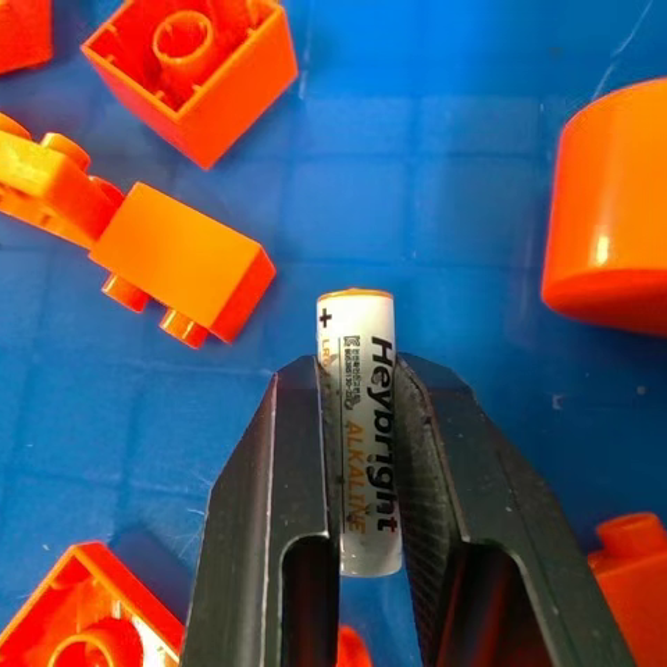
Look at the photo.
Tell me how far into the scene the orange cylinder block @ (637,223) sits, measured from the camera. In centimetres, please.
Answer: It's roughly 8.0 centimetres from the lens.
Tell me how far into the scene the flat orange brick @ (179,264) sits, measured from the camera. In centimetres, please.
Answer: It's roughly 11.7 centimetres from the lens.
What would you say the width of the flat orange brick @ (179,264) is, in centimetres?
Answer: Probably around 2.1 centimetres.
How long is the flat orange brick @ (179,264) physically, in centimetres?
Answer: About 3.7 centimetres.
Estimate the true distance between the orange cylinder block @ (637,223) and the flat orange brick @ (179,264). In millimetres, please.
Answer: Roughly 82 millimetres in a straight line.
